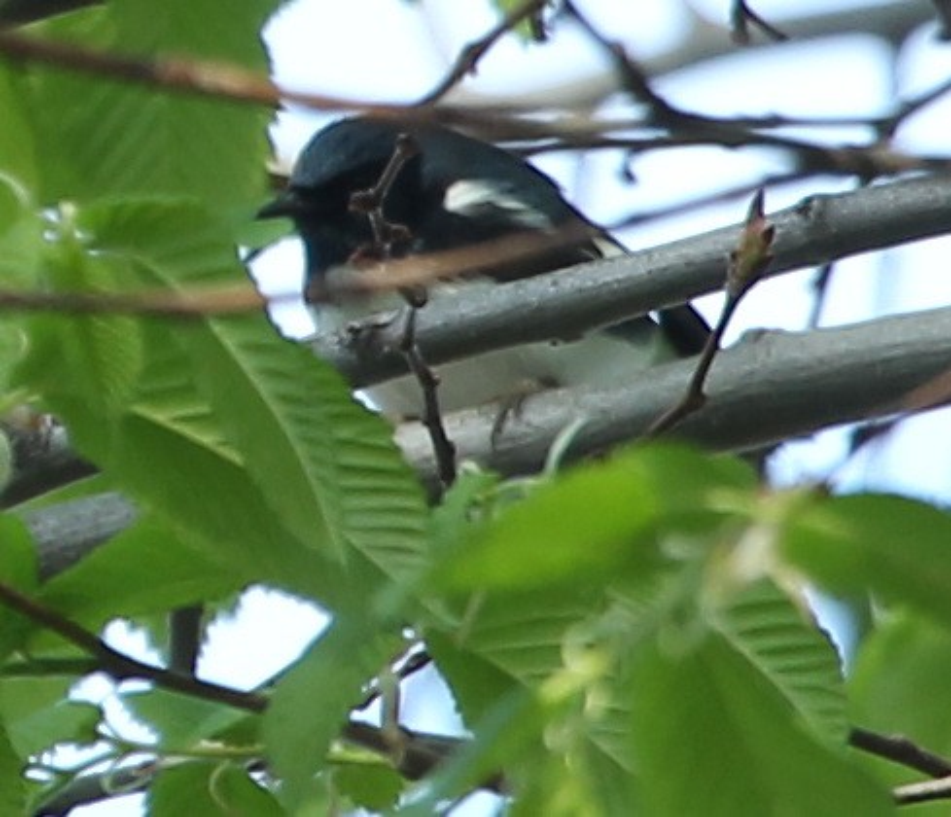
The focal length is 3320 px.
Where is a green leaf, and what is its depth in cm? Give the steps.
Position in the image: (279, 403)
Edge pixels: (127, 205), (407, 574)
Apparent span = √((407 − 127)² + (574 − 205)²) = 463 px
True span ≈ 10.0 cm
Distance from the camera = focal length × true span / apparent span = 3320 × 10.0 / 463 = 71.7 cm
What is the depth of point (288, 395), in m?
0.713
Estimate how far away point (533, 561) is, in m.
0.537
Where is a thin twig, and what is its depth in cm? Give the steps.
Position in the image: (736, 292)
Edge pixels: (654, 436), (763, 193)
Apparent span = √((763 − 654)² + (436 − 193)²) = 266 px
True span ≈ 6.0 cm
Distance from the camera = focal length × true span / apparent span = 3320 × 6.0 / 266 = 74.9 cm
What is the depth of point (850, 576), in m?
0.532
